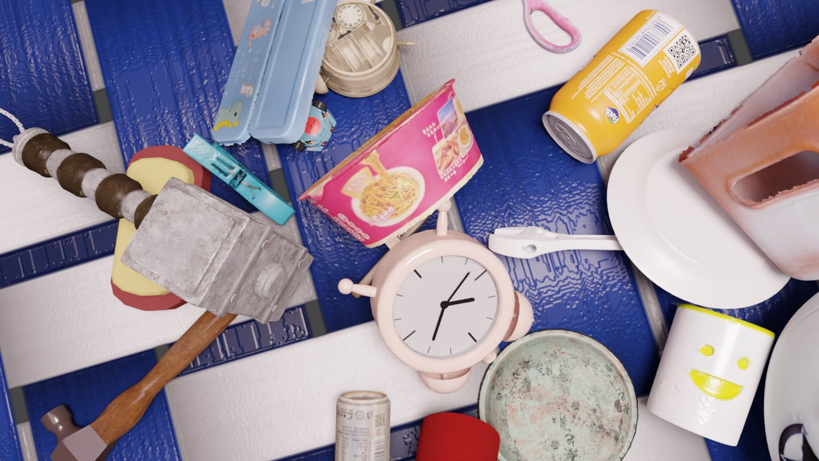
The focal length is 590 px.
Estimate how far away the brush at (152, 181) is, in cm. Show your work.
Edges: (173, 146), (148, 311)
True size parallel to the image plane ≈ 17.3 cm
Size in the image = √((173 - 148)² + (311 - 146)²) = 167 px
Depth = focal length × true size / size in the image = 590 × 17.3 / 167 = 61.1 cm
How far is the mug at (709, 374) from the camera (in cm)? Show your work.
Edges: (728, 315), (690, 432)
True size parallel to the image plane ≈ 11.3 cm
Size in the image = √((728 - 690)² + (432 - 315)²) = 123 px
Depth = focal length × true size / size in the image = 590 × 11.3 / 123 = 54.2 cm
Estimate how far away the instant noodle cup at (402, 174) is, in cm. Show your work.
Edges: (300, 199), (453, 80)
True size parallel to the image plane ≈ 17.9 cm
Size in the image = √((453 - 300)² + (199 - 80)²) = 194 px
Depth = focal length × true size / size in the image = 590 × 17.9 / 194 = 54.4 cm
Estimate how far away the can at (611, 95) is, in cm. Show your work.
Edges: (558, 145), (682, 24)
True size parallel to the image plane ≈ 16.8 cm
Size in the image = √((682 - 558)² + (145 - 24)²) = 173 px
Depth = focal length × true size / size in the image = 590 × 16.8 / 173 = 57.3 cm
